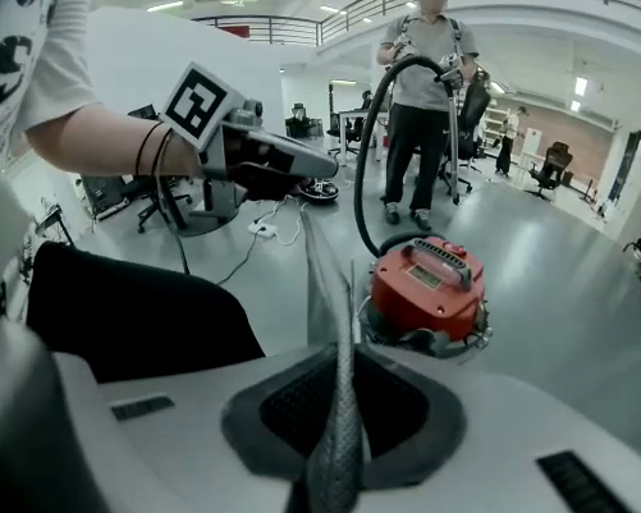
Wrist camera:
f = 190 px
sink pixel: can't see any sink
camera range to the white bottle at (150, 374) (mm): can't see any white bottle
